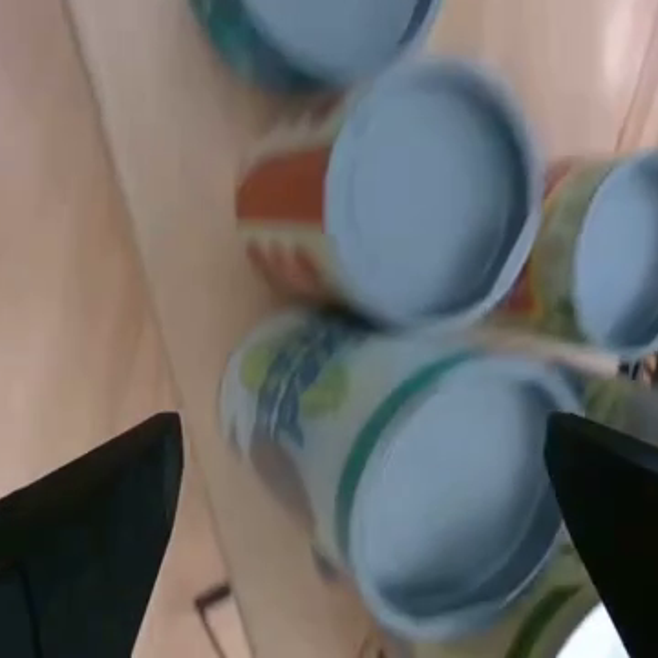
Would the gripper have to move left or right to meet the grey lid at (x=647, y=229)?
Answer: Right.
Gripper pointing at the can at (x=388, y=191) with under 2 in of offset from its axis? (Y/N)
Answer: Y.
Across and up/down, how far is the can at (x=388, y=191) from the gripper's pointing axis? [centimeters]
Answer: Right: 1 cm, then up: 4 cm.
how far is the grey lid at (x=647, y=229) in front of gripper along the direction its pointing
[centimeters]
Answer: 9 cm.
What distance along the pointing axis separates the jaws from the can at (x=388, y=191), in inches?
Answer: 2 in.
